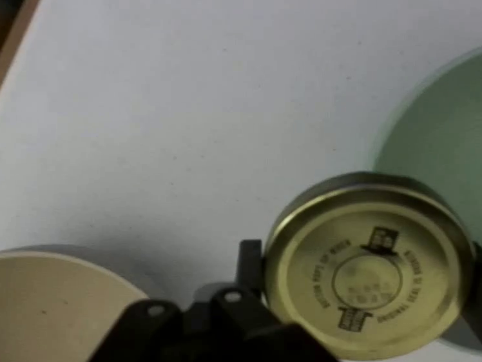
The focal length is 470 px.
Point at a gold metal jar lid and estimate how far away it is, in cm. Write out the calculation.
Position in the image: (369, 250)
Edge pixels: (266, 253), (469, 281)
Apparent size = sqrt((469 - 266)^2 + (281 - 253)^2) = 205 px
Real size: about 6.5 cm
Depth = focal length * real size / apparent size = 470 * 6.5 / 205 = 14.9 cm
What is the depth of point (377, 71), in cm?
27.6
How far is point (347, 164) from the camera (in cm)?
28.5
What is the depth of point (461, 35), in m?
0.274
